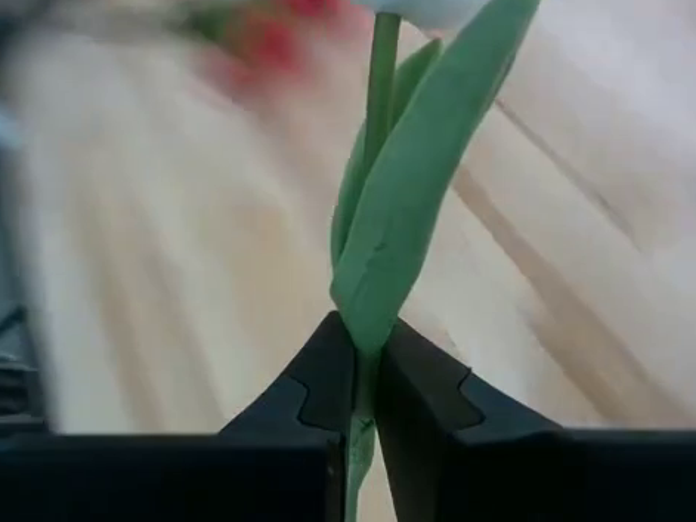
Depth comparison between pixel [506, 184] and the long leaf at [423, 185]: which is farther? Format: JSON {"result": "pixel [506, 184]"}
